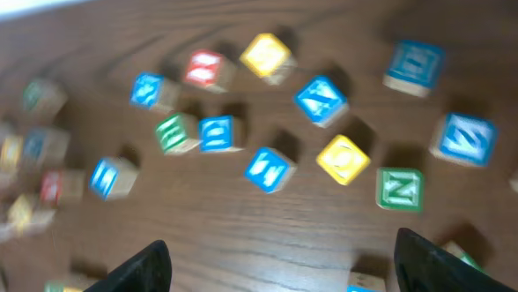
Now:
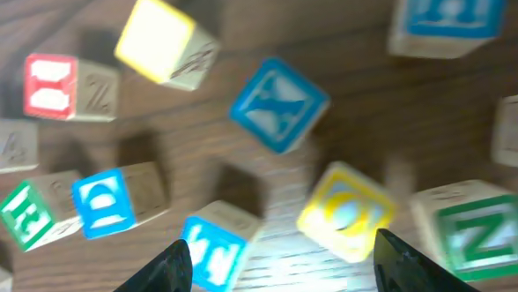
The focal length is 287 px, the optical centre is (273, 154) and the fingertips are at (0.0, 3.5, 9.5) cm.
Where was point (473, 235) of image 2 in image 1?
[396, 185]
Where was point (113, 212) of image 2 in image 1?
[220, 138]
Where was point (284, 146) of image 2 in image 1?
[318, 119]
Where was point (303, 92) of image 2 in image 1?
[335, 94]
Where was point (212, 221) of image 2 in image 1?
[274, 152]
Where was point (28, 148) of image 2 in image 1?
[173, 98]
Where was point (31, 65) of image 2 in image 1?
[196, 54]
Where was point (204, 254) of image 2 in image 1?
[264, 168]
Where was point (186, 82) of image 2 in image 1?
[272, 79]
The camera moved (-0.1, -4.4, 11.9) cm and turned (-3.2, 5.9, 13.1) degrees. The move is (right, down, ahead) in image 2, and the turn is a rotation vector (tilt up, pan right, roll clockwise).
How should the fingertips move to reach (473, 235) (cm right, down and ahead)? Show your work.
Match in image 1: (396, 185)
Lens distortion: small
Without the rotation = (396, 185) rotated by (3.2, -5.9, -13.1) degrees = (364, 144)
Disparity in x = 364 - 473 = -109 px
Pixels from centre = 364 - 273 = 91 px
Depth = (focal length · move right - pixels from centre · move ahead) / disparity = (287 · (-0.1) - 91 · 11.9) / (-109) = (-28.7 - 1082.9) / (-109) = -1111.6 / (-109) = 10.2 cm
Right of the camera = (x - centre x) · depth / focal length = (473 - 273) · 10.2 / 287 = 7.1 cm
Down from the camera = (y - centre y) · depth / focal length = (235 - 154) · 10.2 / 287 = 2.9 cm
Offset = (right, down, depth) - fingertips = (7.1, 2.9, 10.2) - (0.0, 3.5, 9.5) = (7.1, -0.6, 0.7) cm
Between the fingers? no
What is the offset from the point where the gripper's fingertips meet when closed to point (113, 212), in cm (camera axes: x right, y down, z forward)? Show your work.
Match in image 1: (220, 138)
Lens distortion: small
Without the rotation = (220, 138) rotated by (3.2, -5.9, -13.1) degrees = (185, 138)
Disparity in y = 138 - 212 = -74 px
Pixels from centre = 138 - 154 = -16 px
Depth = (focal length · move down - pixels from centre · move ahead) / disparity = (287 · (-4.4) - (-16) · 11.9) / (-74) = (-1262.8 - (-190.4)) / (-74) = -1072.4 / (-74) = 14.5 cm
Right of the camera = (x - centre x) · depth / focal length = (113 - 273) · 14.5 / 287 = -8.1 cm
Down from the camera = (y - centre y) · depth / focal length = (212 - 154) · 14.5 / 287 = 2.9 cm
Offset = (right, down, depth) - fingertips = (-8.1, 2.9, 14.5) - (0.0, 3.5, 9.5) = (-8.1, -0.6, 5.0) cm
Between the fingers? no
